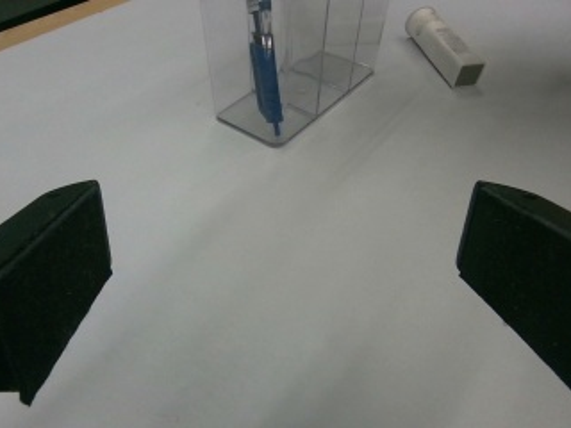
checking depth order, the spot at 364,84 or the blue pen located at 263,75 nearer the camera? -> the blue pen located at 263,75
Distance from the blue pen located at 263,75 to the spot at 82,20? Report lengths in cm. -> 28 cm
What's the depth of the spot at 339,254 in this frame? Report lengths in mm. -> 199 mm
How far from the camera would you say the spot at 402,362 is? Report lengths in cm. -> 16 cm
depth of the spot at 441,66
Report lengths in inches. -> 12 in
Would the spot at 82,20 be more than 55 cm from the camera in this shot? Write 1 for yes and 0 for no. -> 0
